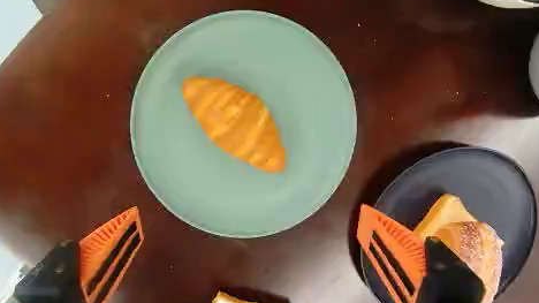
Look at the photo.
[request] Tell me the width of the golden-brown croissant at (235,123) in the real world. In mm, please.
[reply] The width across the golden-brown croissant at (235,123) works out to 66 mm.
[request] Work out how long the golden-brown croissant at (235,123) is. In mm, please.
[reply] Measured end to end, the golden-brown croissant at (235,123) is approximately 141 mm.
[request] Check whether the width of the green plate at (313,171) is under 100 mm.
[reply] No.
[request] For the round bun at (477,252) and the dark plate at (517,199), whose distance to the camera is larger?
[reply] Of the two, the round bun at (477,252) and the dark plate at (517,199), the farther is the dark plate.
